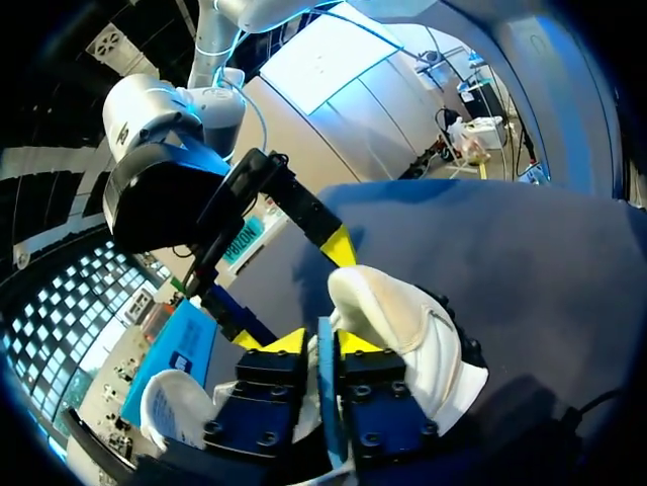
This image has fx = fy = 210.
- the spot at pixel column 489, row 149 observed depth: 1.4 m
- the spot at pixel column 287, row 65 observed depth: 1.3 m
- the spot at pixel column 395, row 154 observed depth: 2.1 m
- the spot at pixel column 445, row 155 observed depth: 1.9 m
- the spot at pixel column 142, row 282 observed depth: 4.0 m
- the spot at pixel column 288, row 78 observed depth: 1.4 m
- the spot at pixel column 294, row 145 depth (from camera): 1.8 m
